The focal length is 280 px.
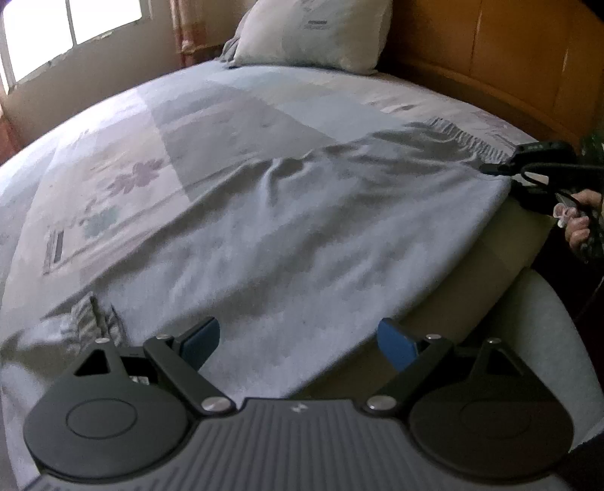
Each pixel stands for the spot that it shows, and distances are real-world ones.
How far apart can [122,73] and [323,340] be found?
8.875 ft

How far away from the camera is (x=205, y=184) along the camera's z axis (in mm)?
357

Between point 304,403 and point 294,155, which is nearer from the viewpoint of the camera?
point 304,403

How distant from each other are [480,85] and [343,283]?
0.734 metres

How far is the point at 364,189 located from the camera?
0.310 metres

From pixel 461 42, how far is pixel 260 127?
0.644 m

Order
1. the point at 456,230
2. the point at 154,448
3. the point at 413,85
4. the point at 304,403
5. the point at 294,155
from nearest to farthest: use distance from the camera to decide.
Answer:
the point at 154,448 < the point at 304,403 < the point at 456,230 < the point at 294,155 < the point at 413,85

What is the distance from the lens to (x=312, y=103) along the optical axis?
54.6 cm

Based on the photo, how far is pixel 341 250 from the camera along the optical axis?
25.7cm

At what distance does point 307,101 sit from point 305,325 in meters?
0.524

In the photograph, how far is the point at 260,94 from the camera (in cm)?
61.3

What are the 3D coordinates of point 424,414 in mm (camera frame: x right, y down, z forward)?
(30, 38, 53)

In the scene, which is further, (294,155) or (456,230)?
(294,155)

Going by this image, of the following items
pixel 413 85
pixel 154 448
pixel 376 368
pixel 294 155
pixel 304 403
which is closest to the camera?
pixel 154 448

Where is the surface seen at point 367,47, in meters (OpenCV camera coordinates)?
(0.211, -0.633, 0.659)

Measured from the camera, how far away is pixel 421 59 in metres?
0.647

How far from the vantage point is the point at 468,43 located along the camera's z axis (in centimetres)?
49.5

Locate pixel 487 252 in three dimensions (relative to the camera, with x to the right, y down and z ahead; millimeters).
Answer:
(205, -3, 253)

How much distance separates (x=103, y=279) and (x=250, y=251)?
0.552ft

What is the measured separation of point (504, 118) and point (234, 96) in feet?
2.352

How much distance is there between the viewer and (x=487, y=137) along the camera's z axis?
437 mm

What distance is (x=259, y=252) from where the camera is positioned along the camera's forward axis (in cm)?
26.0

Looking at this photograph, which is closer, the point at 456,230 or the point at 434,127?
the point at 456,230
